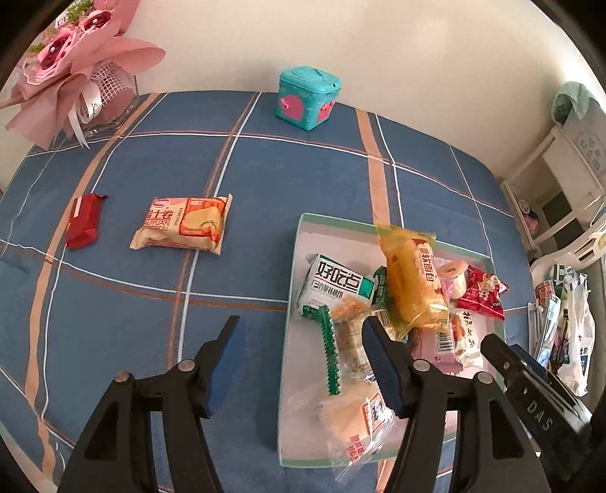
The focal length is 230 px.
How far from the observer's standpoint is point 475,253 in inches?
10.01

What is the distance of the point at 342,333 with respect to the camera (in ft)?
0.530

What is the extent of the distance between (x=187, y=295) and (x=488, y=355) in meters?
0.260

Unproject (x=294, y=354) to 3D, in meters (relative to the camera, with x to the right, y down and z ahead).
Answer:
(-0.007, 0.082, 0.192)

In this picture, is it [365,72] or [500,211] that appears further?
[500,211]

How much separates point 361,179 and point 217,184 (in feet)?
0.604

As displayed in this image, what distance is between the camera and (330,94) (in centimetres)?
26.9

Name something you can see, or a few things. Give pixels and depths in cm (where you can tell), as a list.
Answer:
- box (307, 97): 26.7 cm
- tray (303, 243)
- bouquet (72, 65)
- small bar (83, 220)
- tablecloth (265, 182): 25.9 cm
- bread roll pack (182, 224): 18.7 cm

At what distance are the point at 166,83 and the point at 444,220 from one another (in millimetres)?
565

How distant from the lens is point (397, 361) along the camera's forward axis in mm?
76

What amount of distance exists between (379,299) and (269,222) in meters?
0.134

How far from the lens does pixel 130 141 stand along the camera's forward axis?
0.252 meters

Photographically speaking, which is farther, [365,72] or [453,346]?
[365,72]

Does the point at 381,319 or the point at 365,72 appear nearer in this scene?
the point at 381,319

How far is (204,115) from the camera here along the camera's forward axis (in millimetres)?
297

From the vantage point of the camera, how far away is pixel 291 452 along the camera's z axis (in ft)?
0.505

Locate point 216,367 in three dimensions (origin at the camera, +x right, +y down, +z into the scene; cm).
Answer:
(-3.1, 3.8, 7.3)

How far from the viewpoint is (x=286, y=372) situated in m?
0.185
